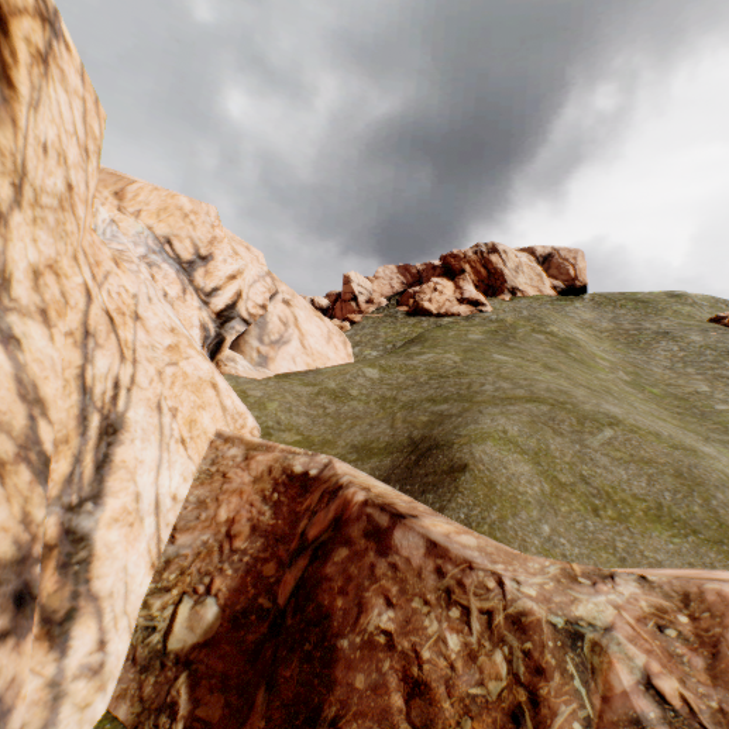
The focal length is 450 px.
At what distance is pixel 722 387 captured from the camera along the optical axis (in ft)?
86.0

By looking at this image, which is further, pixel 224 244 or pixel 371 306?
pixel 371 306

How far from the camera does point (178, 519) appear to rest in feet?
28.8

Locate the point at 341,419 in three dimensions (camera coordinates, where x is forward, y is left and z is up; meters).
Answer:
(14.84, 0.67, -1.73)

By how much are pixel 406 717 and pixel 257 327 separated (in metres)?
19.0

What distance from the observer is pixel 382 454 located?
1155cm

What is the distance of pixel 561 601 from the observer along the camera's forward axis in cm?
494

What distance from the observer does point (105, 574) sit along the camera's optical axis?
268 inches

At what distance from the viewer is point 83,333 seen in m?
6.92

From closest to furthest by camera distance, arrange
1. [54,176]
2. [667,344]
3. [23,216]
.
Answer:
[23,216]
[54,176]
[667,344]

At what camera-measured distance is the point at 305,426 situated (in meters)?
14.6

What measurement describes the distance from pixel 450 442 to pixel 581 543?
3.67m

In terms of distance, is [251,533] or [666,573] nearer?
[666,573]

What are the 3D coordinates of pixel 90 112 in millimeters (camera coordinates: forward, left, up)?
(7440, 4452, 4158)

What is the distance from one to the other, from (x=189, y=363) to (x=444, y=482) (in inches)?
251

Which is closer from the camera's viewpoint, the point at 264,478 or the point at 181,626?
the point at 181,626

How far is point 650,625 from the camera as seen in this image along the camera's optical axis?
463 cm

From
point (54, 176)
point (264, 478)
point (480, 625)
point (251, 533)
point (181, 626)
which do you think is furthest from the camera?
point (264, 478)

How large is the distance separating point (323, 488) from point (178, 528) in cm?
284

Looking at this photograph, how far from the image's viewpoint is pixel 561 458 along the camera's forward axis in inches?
384

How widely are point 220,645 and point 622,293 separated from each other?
3215 inches

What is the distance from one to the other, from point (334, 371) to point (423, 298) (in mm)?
50268

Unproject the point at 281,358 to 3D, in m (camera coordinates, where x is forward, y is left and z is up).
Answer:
(22.58, 4.00, 0.36)
